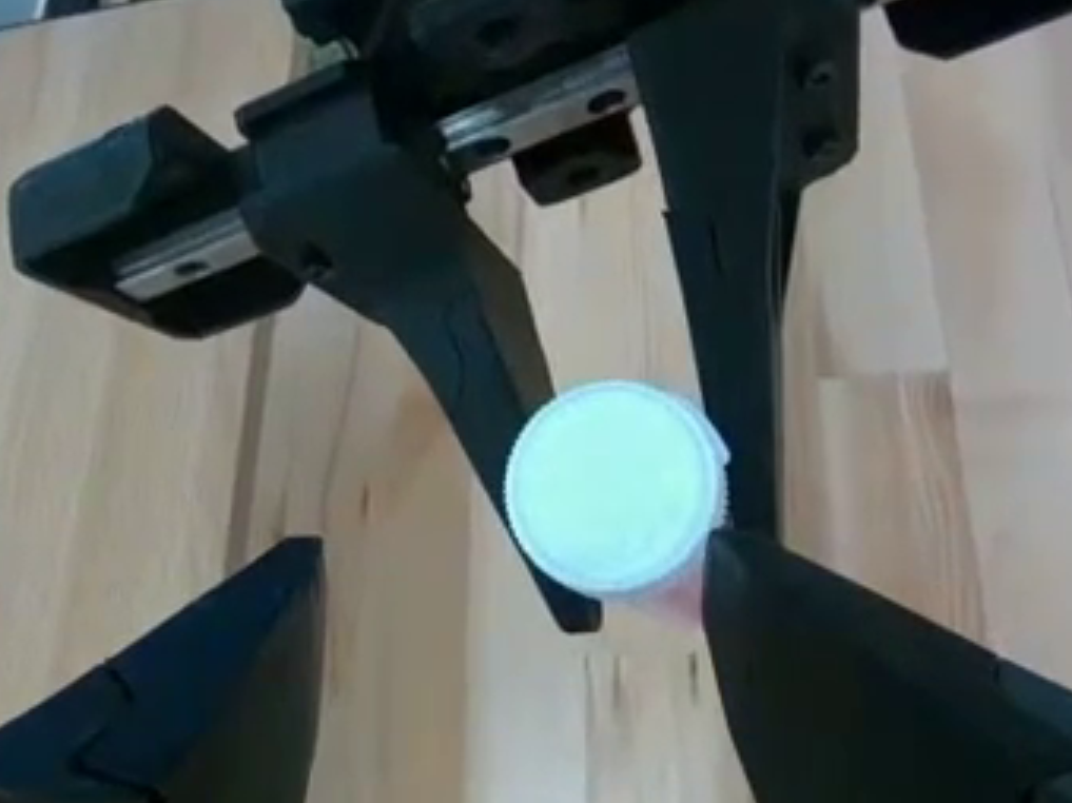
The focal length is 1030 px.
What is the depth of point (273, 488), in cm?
43.2
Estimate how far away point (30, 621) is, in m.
0.271
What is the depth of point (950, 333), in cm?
37.0
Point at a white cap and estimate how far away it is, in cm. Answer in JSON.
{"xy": [615, 485], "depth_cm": 12.6}
